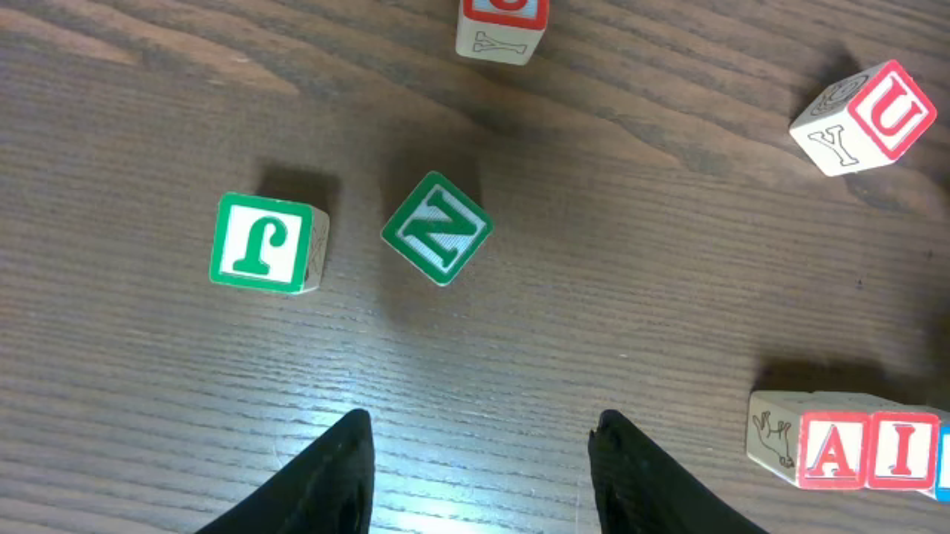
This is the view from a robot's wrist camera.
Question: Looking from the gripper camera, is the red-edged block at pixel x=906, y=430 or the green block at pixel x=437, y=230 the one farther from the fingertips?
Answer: The red-edged block

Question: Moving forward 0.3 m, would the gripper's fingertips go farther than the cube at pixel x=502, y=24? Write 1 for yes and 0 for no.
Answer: 1

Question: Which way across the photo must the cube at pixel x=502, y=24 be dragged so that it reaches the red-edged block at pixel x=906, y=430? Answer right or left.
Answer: Right

